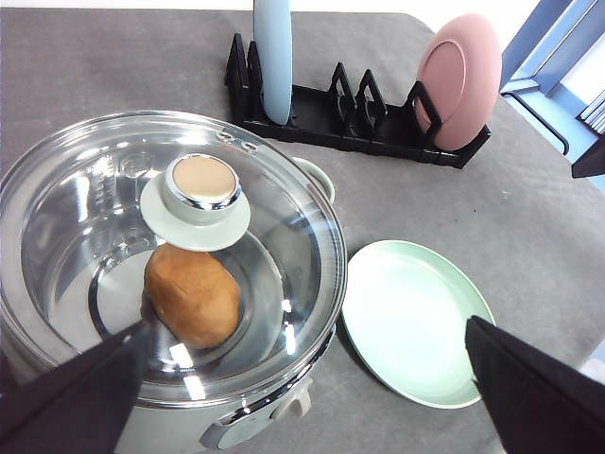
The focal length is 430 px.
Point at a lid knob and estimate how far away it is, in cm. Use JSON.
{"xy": [200, 184], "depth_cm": 26.7}
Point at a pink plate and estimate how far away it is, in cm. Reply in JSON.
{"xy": [458, 79], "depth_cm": 63.1}
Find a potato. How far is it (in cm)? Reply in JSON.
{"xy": [191, 296], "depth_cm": 32.4}
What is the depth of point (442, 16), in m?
1.196
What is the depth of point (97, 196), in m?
0.353
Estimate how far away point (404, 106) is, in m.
0.769
